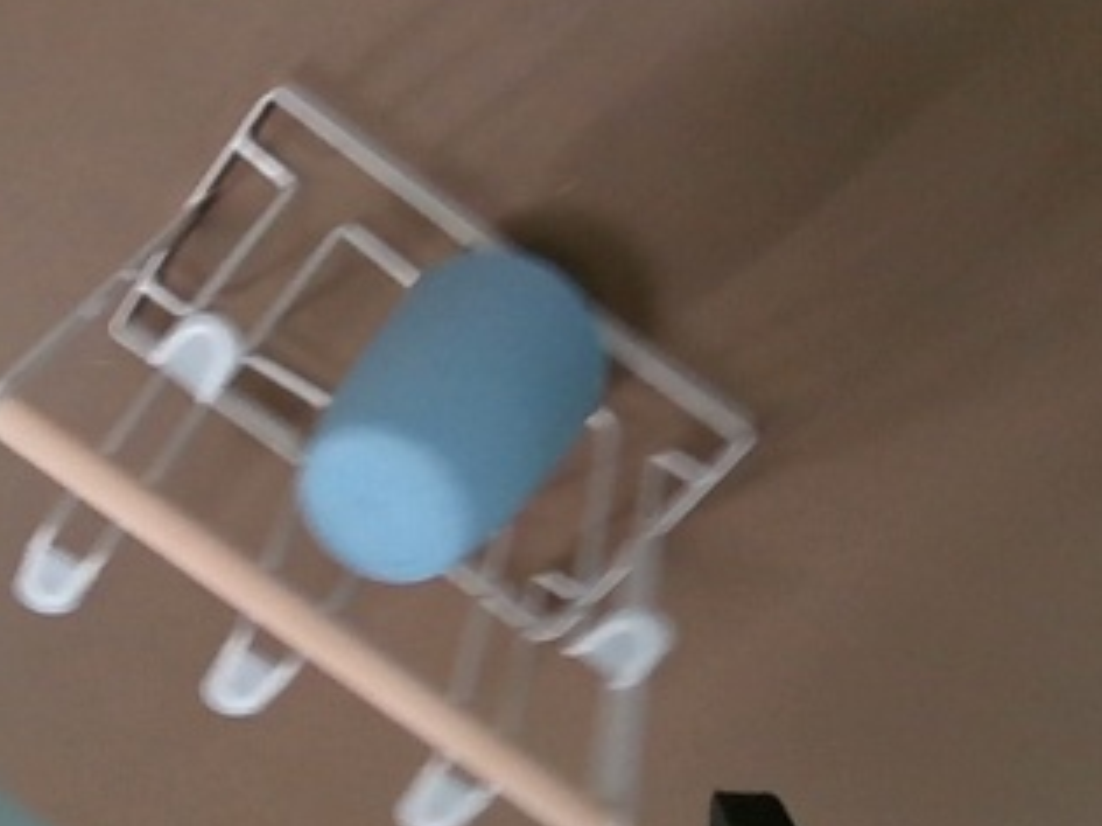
**Question:** For my lab report, what is the width of the cup at column 456, row 418 in centimeters? Return JSON.
**Answer:** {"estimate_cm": 6.8}

**Question:** What's the camera's distance to the rack at column 323, row 148 in centimeters? Return JSON.
**Answer:** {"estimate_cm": 51.9}

**Question:** Give me the range from the camera to the cup at column 456, row 418. [centimeters] Return JSON.
**Answer:** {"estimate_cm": 38.1}

